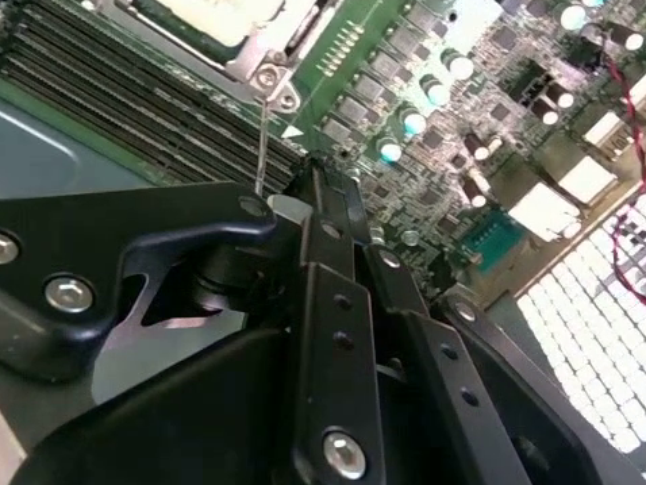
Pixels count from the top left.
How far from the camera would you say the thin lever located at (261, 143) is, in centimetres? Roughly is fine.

22

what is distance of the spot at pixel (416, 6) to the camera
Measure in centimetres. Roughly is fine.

19

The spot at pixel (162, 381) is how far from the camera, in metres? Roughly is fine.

0.07

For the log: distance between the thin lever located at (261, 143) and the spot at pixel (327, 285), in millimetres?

132

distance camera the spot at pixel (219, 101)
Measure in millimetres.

210

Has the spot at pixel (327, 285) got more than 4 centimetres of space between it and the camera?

Yes

